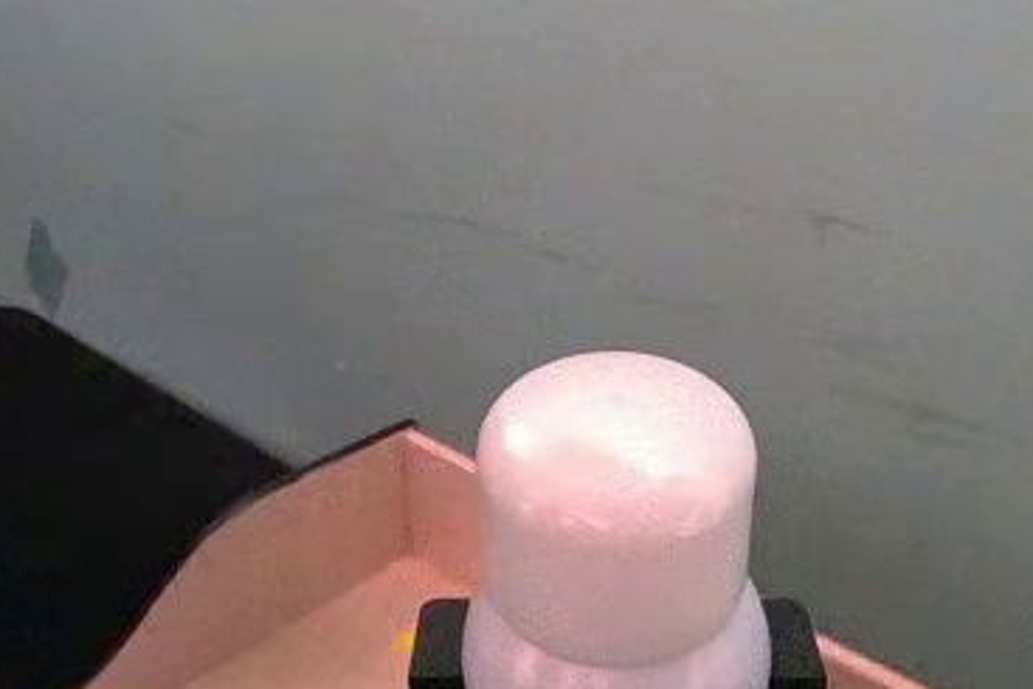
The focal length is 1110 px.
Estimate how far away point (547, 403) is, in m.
0.135
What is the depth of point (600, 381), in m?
0.138
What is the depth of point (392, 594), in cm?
40.4
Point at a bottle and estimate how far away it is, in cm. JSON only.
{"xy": [615, 642], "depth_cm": 13.0}
